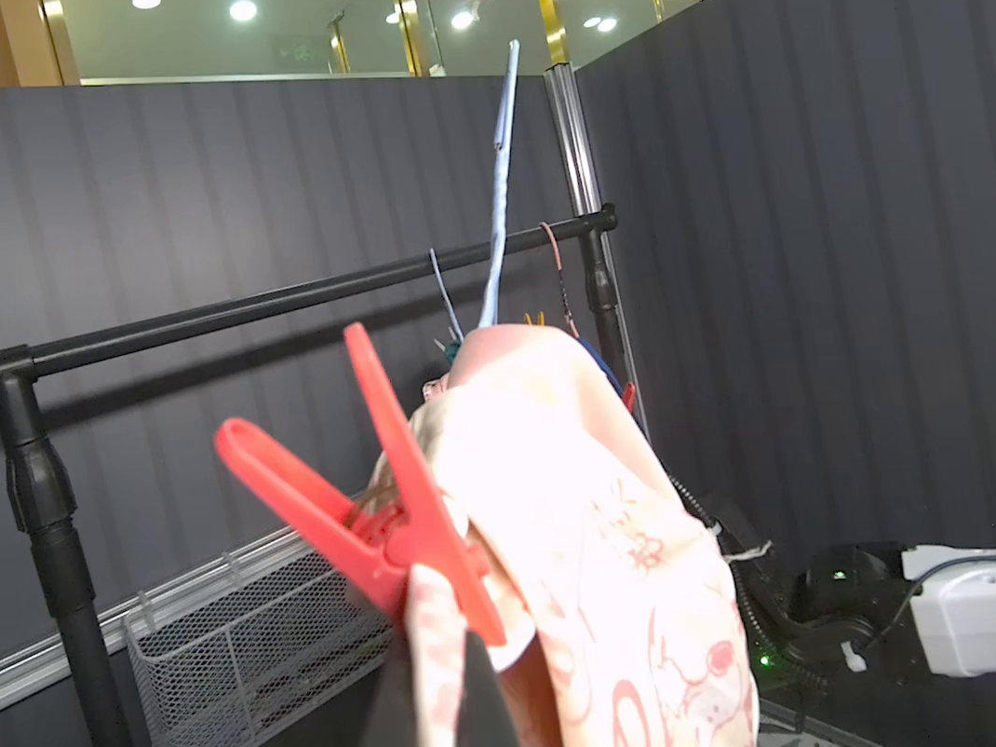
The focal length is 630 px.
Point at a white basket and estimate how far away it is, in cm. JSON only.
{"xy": [256, 636], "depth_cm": 59.2}
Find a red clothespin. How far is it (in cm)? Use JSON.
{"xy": [368, 547], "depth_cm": 10.0}
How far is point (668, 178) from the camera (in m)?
0.910
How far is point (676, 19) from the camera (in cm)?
85.3
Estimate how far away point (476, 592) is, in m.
0.098
